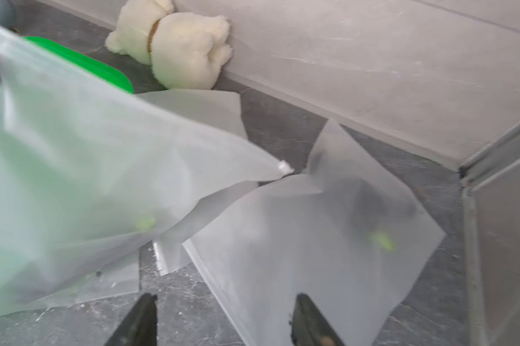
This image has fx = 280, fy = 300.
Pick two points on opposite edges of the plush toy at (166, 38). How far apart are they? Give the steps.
Physical size ~ 22.0 cm
Edge pixels: (119, 15), (222, 65)
Size in pixels = sqrt((222 - 119)**2 + (65 - 15)**2) = 114 px
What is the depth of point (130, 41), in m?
0.558
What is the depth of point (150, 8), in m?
0.541
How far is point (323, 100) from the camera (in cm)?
57.5
